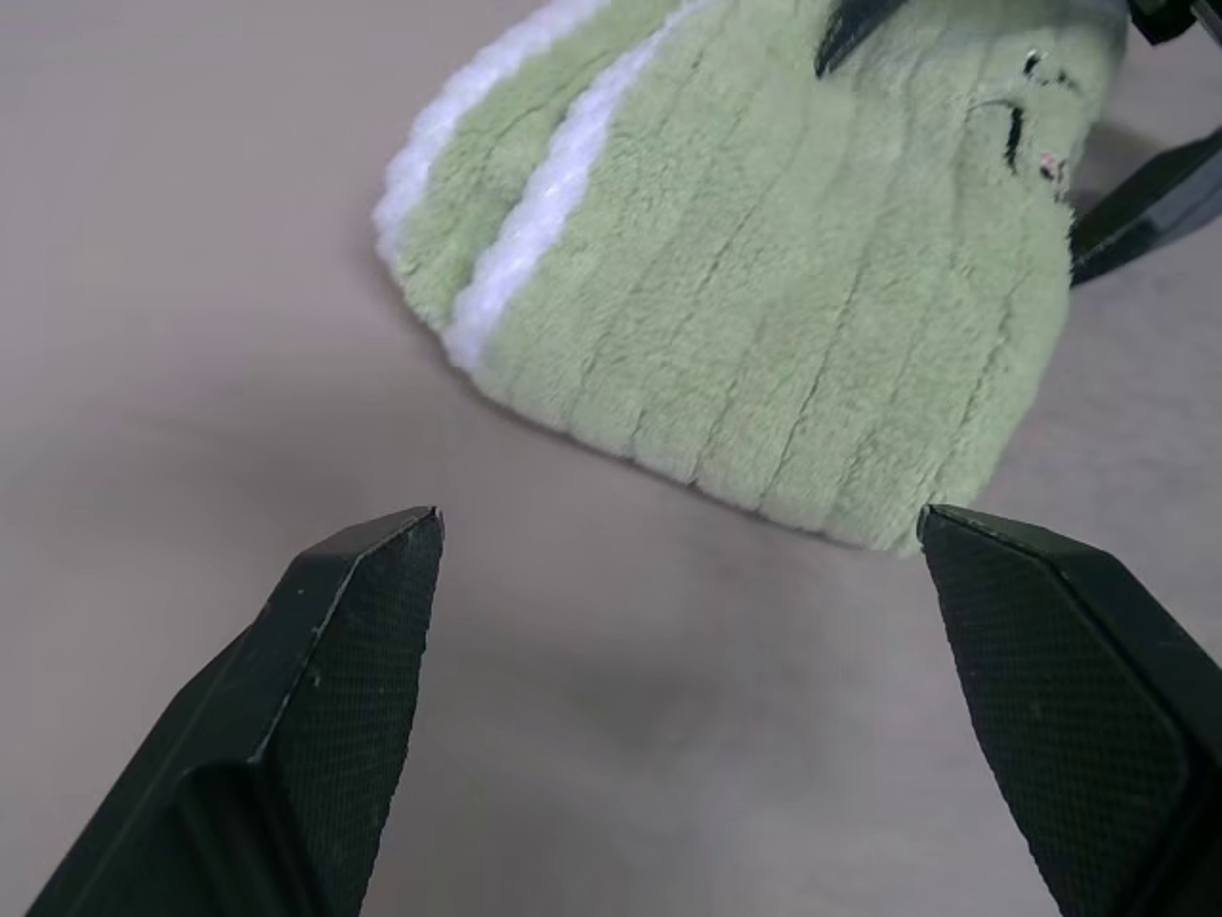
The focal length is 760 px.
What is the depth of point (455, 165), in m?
0.154
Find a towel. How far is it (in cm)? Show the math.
Position in the image: (778, 285)
Edge pixels: (408, 144), (1068, 290)
Size in the image = sqrt((1068 - 408)^2 + (290 - 144)^2) = 676 px
Actual size ≈ 13.8 cm
Depth = focal length * actual size / size in the image = 760 * 13.8 / 676 = 15.5 cm
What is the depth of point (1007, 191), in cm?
15.6
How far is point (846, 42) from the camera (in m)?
0.168
